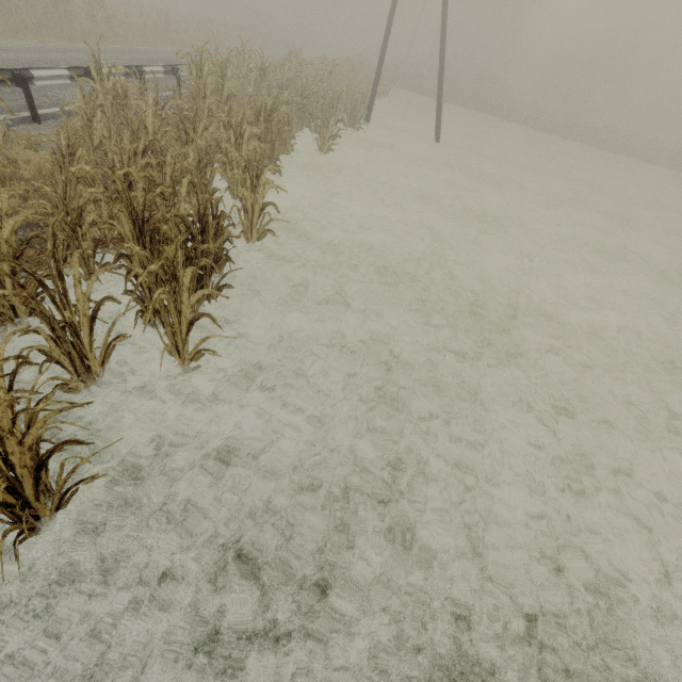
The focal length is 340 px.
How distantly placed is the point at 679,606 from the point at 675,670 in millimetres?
632

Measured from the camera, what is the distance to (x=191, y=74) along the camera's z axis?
27.6ft

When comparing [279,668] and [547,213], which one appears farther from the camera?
[547,213]

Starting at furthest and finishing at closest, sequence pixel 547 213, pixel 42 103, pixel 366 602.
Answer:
1. pixel 547 213
2. pixel 42 103
3. pixel 366 602

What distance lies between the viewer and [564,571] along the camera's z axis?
330 cm

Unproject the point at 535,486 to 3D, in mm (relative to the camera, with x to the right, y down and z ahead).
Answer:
(2250, 1683, 3945)

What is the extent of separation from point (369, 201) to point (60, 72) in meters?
7.99

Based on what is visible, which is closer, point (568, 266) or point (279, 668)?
point (279, 668)

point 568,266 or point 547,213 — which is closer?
point 568,266

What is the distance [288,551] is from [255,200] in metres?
5.03

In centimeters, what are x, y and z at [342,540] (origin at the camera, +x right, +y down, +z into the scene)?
(1, 180, 308)

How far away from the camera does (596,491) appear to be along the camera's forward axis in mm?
4070

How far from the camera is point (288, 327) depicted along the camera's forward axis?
5062 mm

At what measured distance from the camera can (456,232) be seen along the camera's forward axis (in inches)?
376

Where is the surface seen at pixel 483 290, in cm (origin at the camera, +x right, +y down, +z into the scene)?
(305, -109, 731)

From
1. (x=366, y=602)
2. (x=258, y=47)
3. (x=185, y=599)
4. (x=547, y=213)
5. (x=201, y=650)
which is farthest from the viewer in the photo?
(x=258, y=47)

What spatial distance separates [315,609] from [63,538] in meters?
2.05

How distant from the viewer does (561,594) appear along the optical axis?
314cm

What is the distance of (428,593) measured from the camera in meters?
2.92

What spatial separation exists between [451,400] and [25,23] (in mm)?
25777

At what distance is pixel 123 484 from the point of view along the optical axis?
304 centimetres

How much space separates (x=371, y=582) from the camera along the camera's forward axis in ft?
9.47
